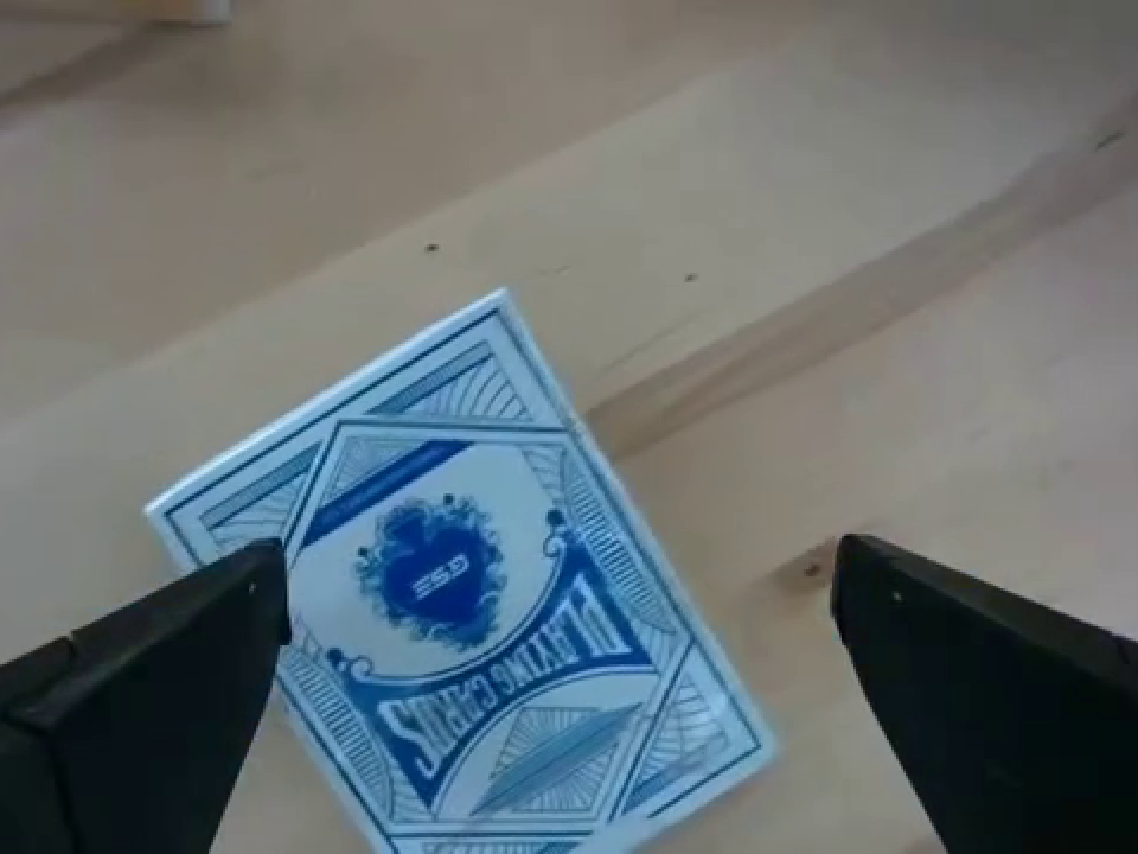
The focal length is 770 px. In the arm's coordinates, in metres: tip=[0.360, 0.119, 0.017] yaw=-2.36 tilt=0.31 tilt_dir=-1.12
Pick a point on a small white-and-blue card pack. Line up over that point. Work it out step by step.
Small white-and-blue card pack: at (470, 582)
Going straight down, the gripper lands at: (551, 547)
Gap right in the picture ≈ -0.013 m
Gap up in the picture ≈ -0.006 m
Picture right, in the arm's axes = (cos(yaw), sin(yaw)) = (cos(-2.36), sin(-2.36)) = (-0.710, -0.704)
Picture up, in the arm's axes = (-sin(yaw), cos(yaw)) = (0.704, -0.710)
Move = gap right * picture right + gap up * picture up = -0.013 * (-0.710, -0.704) + (-0.006) * (0.704, -0.710) = (0.005, 0.013) m
Target = tip + move = (0.360, 0.119) + (0.005, 0.013) = (0.365, 0.132) m
Length of the move = sqrt(0.005^2 + 0.013^2) = 0.014 m
Lined up already (within 0.02 m)? 0.014 < 0.02, so yes
